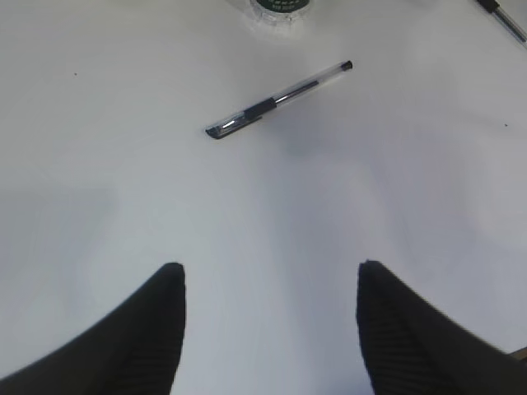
The TCP must translate sideways to align with the pen seen at [218, 131], by 4 cm to the left.
For the fingertips to be even with the pen seen at [218, 131], the arm must advance 25 cm.
